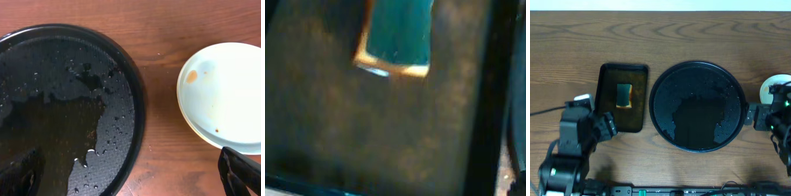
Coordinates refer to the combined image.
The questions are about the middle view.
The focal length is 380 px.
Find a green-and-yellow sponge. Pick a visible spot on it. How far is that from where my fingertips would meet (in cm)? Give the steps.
Where the fingertips would meet: at (360, 191), depth ≈ 9.5 cm
Green-and-yellow sponge: at (402, 12), depth ≈ 28.0 cm
Forward = object depth - fingertip depth = 28.0 - 9.5 = 18.5 cm
Right of the fingertips ≈ 3.0 cm
Down from the fingertips ≈ -6.7 cm
Total distance = √(forward² + right² + down²) = √(18.5² + 3.0² + (-6.7)²) = 19.9 cm
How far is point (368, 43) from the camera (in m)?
0.27
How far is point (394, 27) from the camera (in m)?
0.28
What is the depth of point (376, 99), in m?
0.29
